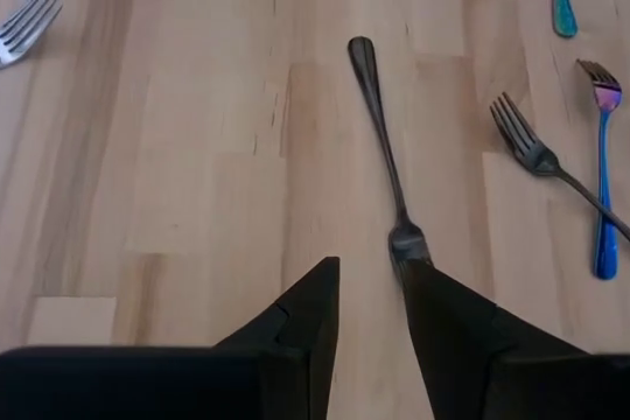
I need the approach-axis distance from the fingertips to the dark fork near (x=384, y=152).

16 cm

need to line the fingers up with the dark fork near (x=384, y=152), which way, left or right?

Right

